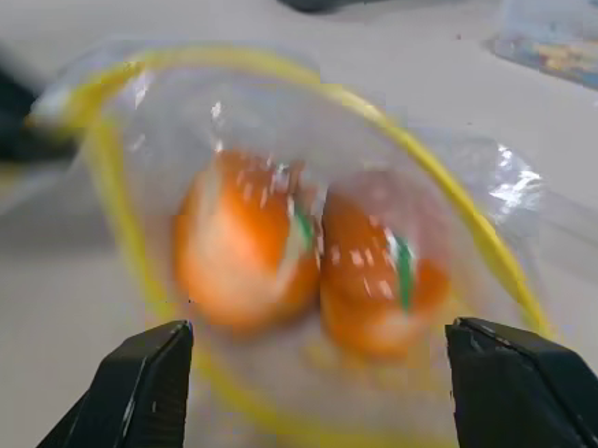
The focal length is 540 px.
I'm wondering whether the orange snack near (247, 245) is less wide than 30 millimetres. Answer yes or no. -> no
